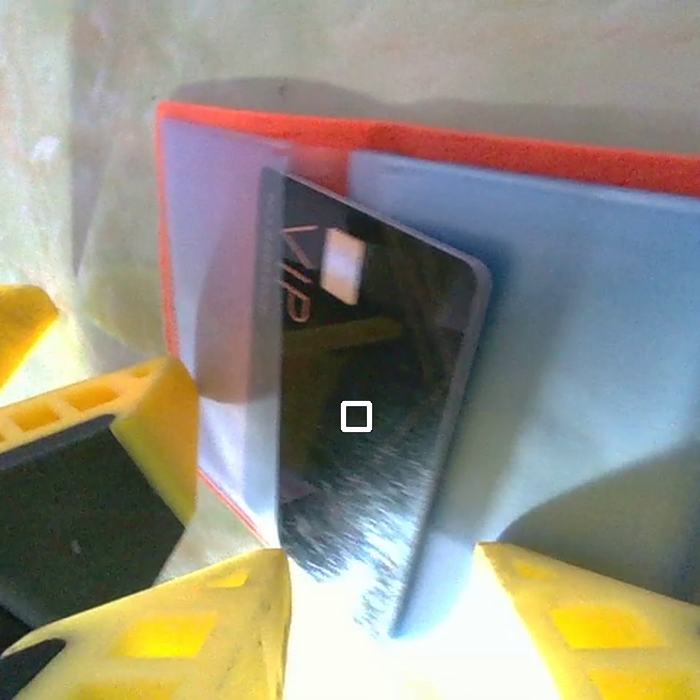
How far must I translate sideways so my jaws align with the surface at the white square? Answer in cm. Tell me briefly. About 0.5 centimetres left, I think.
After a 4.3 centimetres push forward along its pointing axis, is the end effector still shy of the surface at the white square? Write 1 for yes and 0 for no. 0
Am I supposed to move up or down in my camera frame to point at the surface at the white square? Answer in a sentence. The answer is up.
